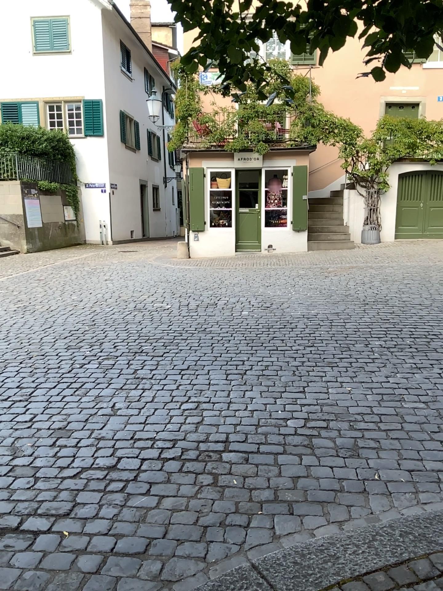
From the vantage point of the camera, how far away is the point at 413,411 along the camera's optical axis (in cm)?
365

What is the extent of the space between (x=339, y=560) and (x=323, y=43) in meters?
2.60

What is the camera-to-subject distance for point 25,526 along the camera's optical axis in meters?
2.45

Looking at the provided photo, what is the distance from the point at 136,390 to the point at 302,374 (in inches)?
58.6

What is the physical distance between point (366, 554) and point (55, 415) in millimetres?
2520

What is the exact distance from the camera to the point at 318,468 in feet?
9.65

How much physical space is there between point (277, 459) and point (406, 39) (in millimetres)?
2543

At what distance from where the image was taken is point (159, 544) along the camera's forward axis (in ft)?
7.53

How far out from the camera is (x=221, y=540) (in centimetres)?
231

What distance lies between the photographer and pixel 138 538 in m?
2.34

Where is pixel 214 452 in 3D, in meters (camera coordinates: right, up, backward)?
(-0.05, -1.02, -3.15)

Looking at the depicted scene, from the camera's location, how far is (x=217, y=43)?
289 centimetres

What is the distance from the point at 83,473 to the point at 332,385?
7.17ft

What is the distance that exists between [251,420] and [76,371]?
1.96 metres

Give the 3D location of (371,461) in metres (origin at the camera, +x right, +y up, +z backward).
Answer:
(0.91, -1.03, -3.00)

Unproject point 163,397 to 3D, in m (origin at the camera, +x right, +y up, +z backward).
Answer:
(-0.48, -0.85, -4.03)

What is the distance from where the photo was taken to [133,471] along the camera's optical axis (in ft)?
9.64

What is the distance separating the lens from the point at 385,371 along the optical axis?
14.5ft
